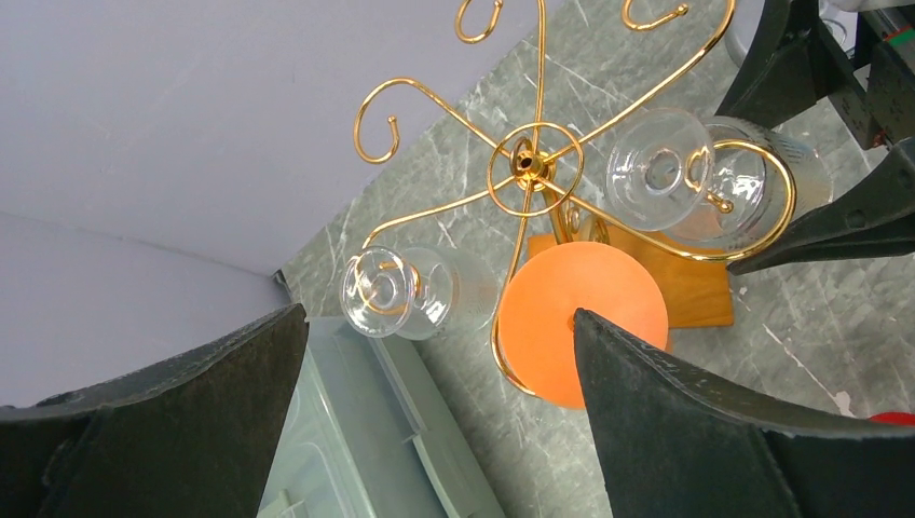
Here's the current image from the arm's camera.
- Does the hand's line of travel pass the gold rack seen at (532, 162) at a distance of 4cm or less? True or false?
- false
- Along the gripper's pointing direction, how far is the fingertip plane from the gold rack seen at (532, 162)? Roughly is fine.
- 12cm
